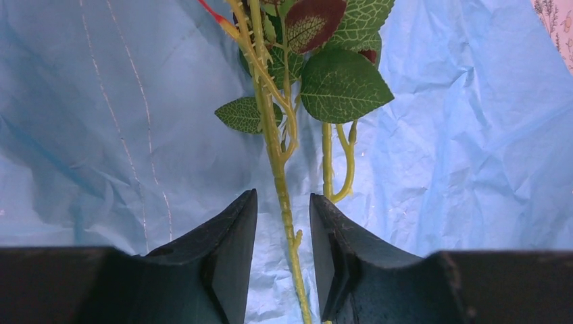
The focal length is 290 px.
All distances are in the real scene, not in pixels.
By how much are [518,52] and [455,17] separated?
2.62 inches

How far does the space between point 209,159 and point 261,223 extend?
0.151ft

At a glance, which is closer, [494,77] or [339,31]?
[339,31]

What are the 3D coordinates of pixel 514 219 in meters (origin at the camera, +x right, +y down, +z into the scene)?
(0.199, 0.048, 0.253)

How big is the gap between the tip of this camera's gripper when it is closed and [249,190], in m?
0.019

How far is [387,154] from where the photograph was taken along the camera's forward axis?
0.621ft

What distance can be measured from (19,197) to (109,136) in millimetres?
38

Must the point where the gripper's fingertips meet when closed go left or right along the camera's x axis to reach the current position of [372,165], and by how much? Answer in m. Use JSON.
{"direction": "right", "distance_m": 0.056}

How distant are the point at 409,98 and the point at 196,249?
0.169 meters

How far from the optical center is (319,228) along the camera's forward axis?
10.6cm

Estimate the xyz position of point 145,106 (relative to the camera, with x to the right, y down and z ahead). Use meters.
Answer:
(-0.064, -0.026, 0.130)

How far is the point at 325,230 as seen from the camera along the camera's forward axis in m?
0.094

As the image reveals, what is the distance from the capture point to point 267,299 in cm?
16.9

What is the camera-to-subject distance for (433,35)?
0.637 feet

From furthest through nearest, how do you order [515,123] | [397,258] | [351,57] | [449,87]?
[515,123]
[449,87]
[351,57]
[397,258]

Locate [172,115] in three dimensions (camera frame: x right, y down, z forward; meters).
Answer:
(-0.054, -0.023, 0.135)

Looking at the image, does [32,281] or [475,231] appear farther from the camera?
[475,231]

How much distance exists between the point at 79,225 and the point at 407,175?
0.187 metres

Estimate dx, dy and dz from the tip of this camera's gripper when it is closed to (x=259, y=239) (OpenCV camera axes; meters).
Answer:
(-0.014, 0.024, 0.014)

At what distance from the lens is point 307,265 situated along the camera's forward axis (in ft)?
0.575

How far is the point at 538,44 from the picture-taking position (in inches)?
8.82

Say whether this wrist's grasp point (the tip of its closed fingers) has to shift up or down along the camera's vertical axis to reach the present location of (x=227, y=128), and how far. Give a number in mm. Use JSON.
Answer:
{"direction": "up", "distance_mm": 37}

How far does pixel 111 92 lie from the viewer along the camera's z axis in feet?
0.400

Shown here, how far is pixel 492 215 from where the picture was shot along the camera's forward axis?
0.242 m

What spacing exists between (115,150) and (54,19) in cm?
5.3

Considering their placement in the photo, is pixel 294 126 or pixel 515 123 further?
pixel 515 123

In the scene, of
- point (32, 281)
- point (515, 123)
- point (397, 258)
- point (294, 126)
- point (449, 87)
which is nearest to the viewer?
point (32, 281)
